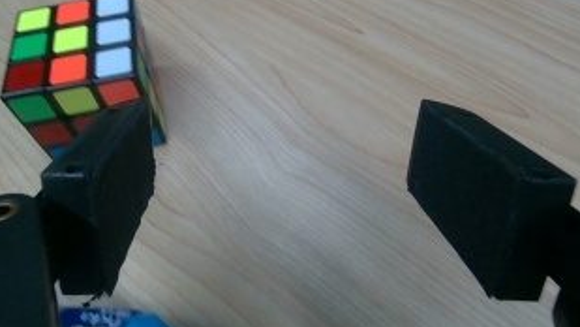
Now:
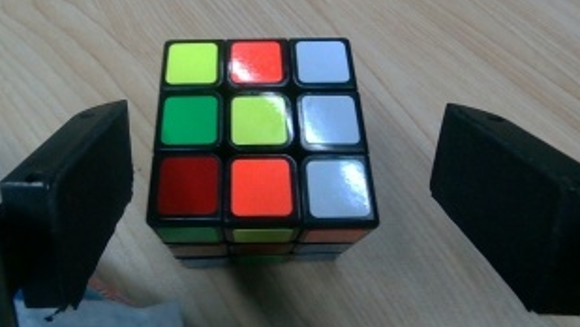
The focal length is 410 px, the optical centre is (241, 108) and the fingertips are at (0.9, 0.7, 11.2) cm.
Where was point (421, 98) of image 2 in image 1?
[230, 42]
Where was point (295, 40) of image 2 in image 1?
out of view
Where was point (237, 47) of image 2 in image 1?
[62, 7]
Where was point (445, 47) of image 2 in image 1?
[248, 9]
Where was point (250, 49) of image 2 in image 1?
[70, 6]
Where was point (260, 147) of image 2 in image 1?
[70, 51]
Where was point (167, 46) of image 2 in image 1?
[19, 14]
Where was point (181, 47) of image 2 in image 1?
[27, 13]
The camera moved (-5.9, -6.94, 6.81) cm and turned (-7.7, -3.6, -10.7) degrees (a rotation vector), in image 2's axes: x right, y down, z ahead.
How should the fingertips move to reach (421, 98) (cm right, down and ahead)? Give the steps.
In image 1: (230, 42)
Lens distortion: small
Without the rotation = (230, 42) rotated by (7.7, 3.6, 10.7) degrees = (274, -14)
Disparity in x = 274 − 421 = -147 px
Pixels from centre = 274 − 241 = 33 px
Depth = (focal length × move right − pixels from centre × move ahead) / disparity = (410 × (-5.9) − 33 × 6.81) / (-147) = (-2419 − 224.73) / (-147) = -2643.73 / (-147) = 18.0 cm
Right of the camera = (x − centre x) × depth / focal length = (421 − 241) × 18.0 / 410 = 7.9 cm
Down from the camera = (y − centre y) × depth / focal length = (98 − 108) × 18.0 / 410 = -0.4 cm
Offset = (right, down, depth) − fingertips = (7.9, -0.4, 18.0) − (0.9, 0.7, 11.2) = (7.0, -1.1, 6.8) cm
If I closed now, would that point be between the fingertips? no
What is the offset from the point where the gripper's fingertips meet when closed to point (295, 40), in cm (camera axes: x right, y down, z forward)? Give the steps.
In image 1: out of view, so can't triangulate
Depth by eye ≈ 12.0 cm
Right of the camera = (x − centre x) × depth / focal length = (295 − 241) × 12.0 / 410 = 1.6 cm
Down from the camera = (y − centre y) × depth / focal length = (40 − 108) × 12.0 / 410 = -2.0 cm
Offset = (right, down, depth) − fingertips = (1.6, -2.0, 12.0) − (0.9, 0.7, 11.2) = (0.7, -2.7, 0.8) cm
If I closed now, would that point be between the fingertips? no
